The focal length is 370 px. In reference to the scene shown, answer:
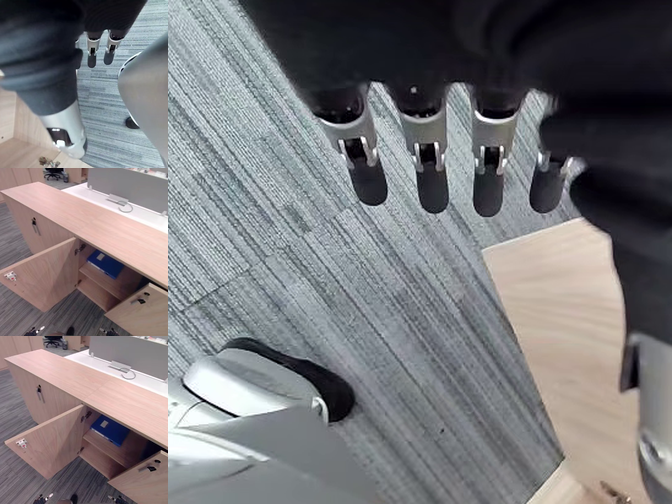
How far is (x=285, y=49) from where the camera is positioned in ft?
0.25

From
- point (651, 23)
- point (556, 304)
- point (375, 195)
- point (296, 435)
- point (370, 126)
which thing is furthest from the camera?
point (556, 304)

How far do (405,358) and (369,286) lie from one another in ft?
0.42

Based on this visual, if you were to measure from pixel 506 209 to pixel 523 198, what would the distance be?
4.4cm

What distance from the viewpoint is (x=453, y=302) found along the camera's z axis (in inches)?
24.76

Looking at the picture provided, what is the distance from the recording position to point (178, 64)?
1.873 feet

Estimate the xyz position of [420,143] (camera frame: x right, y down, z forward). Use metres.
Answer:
(0.001, -0.042, 0.150)

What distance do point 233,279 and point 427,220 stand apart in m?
0.29

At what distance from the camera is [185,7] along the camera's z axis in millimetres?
582

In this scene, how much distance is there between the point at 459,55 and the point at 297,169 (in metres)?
0.57

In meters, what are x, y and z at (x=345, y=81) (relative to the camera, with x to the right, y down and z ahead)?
(-0.015, -0.034, 0.081)

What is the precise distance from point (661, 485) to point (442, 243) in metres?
0.58

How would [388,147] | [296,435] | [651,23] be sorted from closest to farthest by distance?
[651,23] → [296,435] → [388,147]

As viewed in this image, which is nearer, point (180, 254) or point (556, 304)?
point (556, 304)

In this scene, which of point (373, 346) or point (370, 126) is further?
point (373, 346)

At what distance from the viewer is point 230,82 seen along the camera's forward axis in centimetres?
58.4

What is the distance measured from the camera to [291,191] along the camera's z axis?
23.09 inches

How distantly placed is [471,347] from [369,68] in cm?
59.5

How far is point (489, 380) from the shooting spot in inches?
24.69

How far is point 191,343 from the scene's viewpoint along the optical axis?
1.749 ft

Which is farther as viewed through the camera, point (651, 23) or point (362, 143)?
point (362, 143)

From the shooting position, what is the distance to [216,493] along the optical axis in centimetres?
15.1

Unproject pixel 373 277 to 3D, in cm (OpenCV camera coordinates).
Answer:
(-7.1, 4.1, 60.1)
